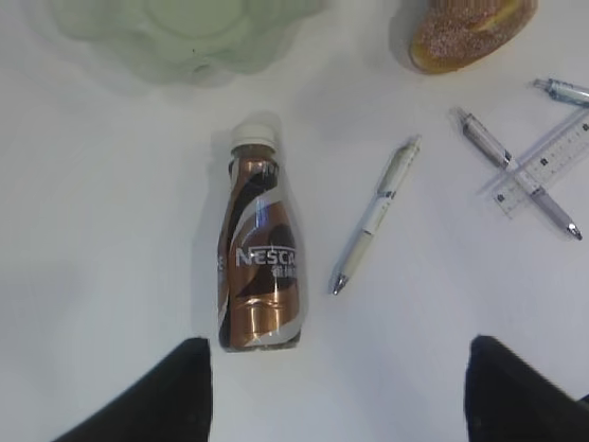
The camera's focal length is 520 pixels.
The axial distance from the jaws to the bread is 332 mm.
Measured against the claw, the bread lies right.
